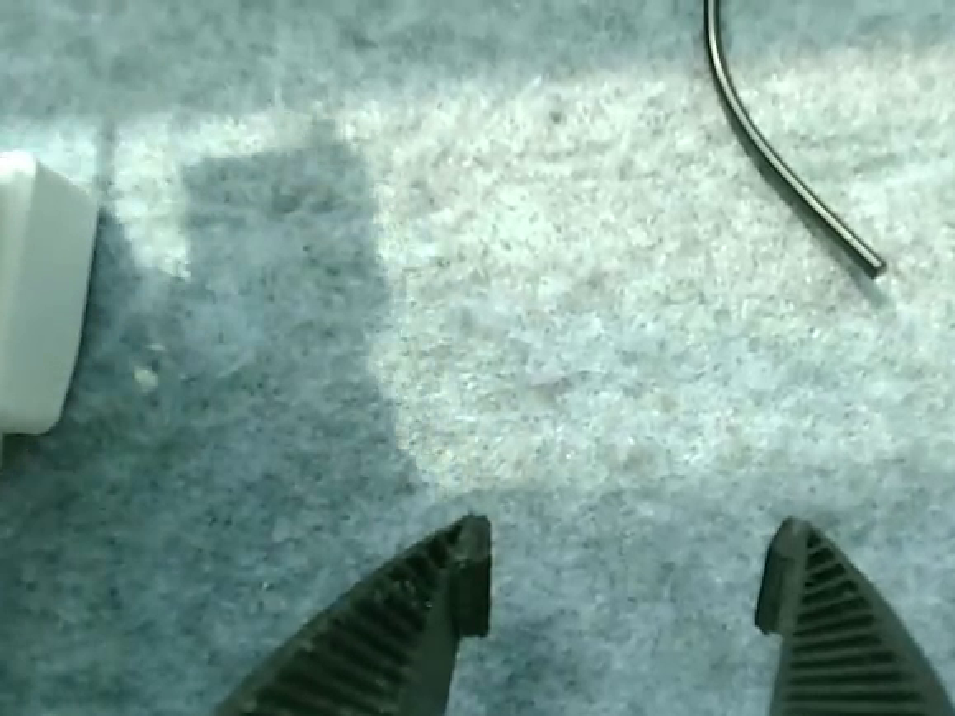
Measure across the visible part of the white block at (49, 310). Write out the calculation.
Real size ~ 4.9 cm
Endpoints: (49, 169), (49, 429)
Apparent size = 429 - 169 = 260 px
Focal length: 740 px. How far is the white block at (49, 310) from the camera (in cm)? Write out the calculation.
Distance from the camera = focal length * real size / apparent size = 740 * 4.9 / 260 = 13.9 cm
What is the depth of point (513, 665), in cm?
13.4
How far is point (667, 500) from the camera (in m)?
0.14
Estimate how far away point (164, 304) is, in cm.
14.6
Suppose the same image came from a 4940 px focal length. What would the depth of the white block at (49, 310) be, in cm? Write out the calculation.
Distance from the camera = focal length * real size / apparent size = 4940 * 4.9 / 260 = 93.1 cm
